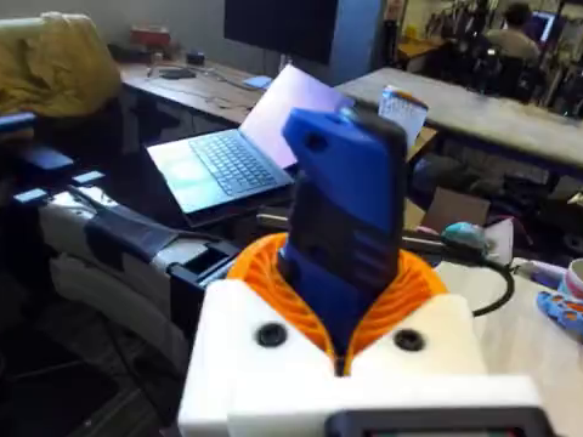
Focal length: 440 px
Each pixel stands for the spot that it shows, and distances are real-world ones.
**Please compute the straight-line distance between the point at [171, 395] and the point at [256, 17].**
1.48 m

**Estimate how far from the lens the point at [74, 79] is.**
1.57 m

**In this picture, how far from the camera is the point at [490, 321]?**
0.68 m

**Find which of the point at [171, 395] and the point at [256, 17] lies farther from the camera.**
the point at [256, 17]

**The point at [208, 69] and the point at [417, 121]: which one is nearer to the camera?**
the point at [417, 121]

